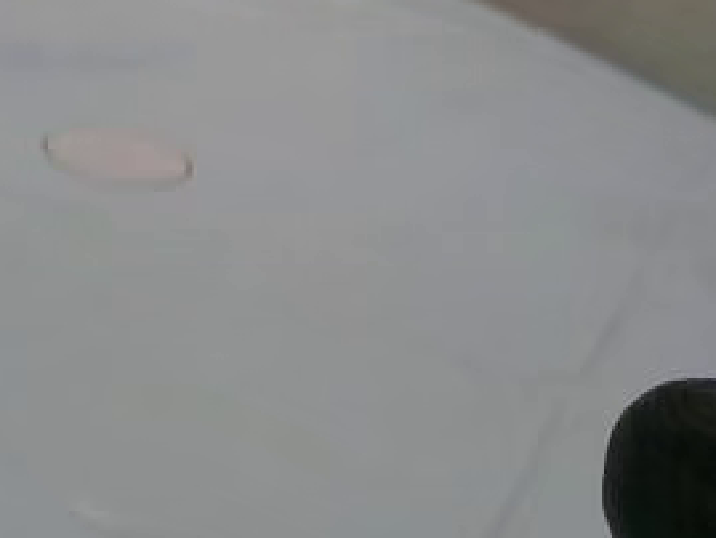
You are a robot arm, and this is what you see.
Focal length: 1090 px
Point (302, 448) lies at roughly 24cm from the camera.
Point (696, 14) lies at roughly 92cm from the camera.
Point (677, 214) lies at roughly 47cm from the camera.
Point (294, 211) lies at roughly 37cm from the camera.
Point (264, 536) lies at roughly 21cm from the camera.
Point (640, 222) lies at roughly 45cm from the camera.
